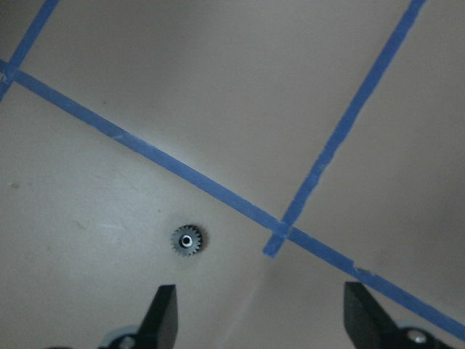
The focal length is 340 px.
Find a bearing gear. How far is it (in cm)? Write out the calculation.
Pixel: (186, 239)
Opposite edges: (172, 245), (201, 235)
Size in the image = √((201 − 172)² + (245 − 235)²) = 31 px
Actual size ≈ 2.2 cm
Depth = focal length × actual size / size in the image = 340 × 2.2 / 31 = 24.1 cm
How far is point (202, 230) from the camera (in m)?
0.246
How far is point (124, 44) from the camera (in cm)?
25.6
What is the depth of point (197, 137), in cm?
24.9
